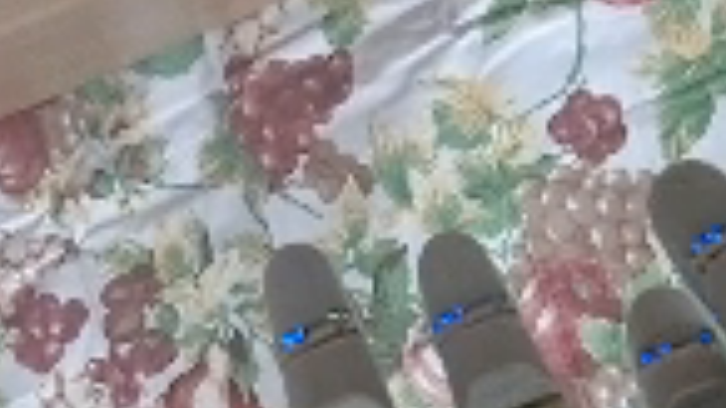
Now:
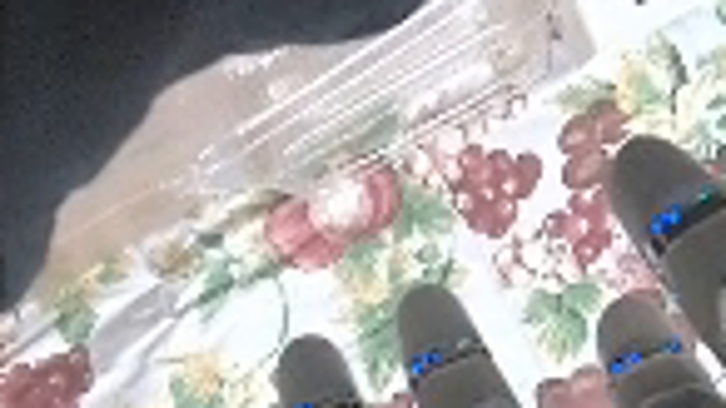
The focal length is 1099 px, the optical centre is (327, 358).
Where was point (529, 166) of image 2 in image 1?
out of view
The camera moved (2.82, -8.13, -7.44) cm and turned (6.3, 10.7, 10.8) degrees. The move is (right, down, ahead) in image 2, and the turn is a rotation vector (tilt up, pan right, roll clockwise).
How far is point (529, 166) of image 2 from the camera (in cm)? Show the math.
Match in image 1: out of view, so can't triangulate
Estimated depth: about 75.9 cm
